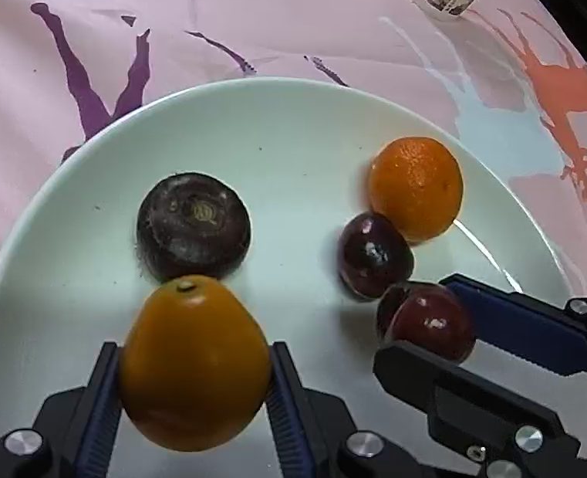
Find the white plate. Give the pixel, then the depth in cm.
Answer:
(38, 269), 13.1 cm

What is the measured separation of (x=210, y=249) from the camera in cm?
15.8

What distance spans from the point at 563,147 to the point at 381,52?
0.16m

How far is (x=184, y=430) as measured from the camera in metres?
0.10

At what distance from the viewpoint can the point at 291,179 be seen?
0.663 feet

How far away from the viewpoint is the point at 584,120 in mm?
350

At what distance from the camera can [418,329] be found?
0.13 metres

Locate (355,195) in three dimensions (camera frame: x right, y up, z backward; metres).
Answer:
(0.028, 0.019, -0.214)

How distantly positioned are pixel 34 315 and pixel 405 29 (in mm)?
308

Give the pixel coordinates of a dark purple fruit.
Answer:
(194, 226)

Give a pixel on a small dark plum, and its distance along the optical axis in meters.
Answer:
(374,245), 0.181 meters

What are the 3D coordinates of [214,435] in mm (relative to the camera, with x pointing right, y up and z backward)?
(-17, -46, -104)

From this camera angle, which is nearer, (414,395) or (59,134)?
(414,395)

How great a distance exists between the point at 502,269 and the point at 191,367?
18.1cm

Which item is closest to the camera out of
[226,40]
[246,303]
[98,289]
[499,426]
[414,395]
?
[499,426]

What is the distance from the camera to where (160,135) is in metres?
0.17

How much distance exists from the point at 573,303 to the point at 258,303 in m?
0.11

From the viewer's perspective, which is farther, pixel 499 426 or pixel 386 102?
pixel 386 102

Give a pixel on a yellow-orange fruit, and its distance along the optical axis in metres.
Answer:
(194, 361), 0.096 metres

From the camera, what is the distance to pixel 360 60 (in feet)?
0.93

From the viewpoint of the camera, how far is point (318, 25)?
28.7cm
